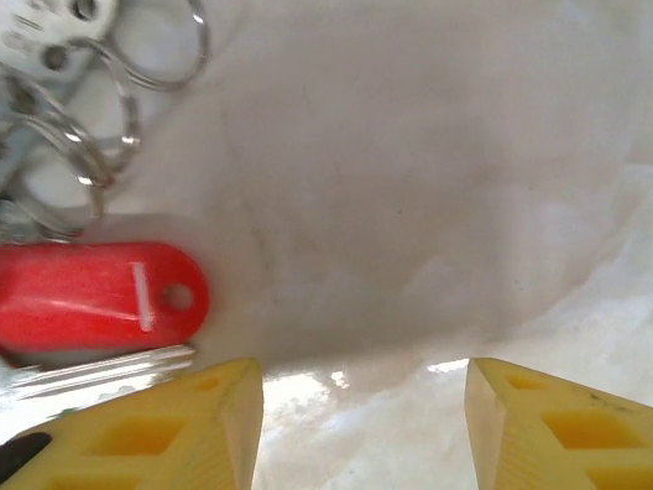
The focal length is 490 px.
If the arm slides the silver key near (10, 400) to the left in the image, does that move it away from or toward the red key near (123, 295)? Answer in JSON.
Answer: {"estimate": "away from"}
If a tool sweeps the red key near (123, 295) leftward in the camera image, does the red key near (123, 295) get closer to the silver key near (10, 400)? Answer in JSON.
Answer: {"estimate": "yes"}
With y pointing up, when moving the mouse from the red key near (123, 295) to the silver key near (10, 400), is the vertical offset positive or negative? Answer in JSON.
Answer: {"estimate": "negative"}
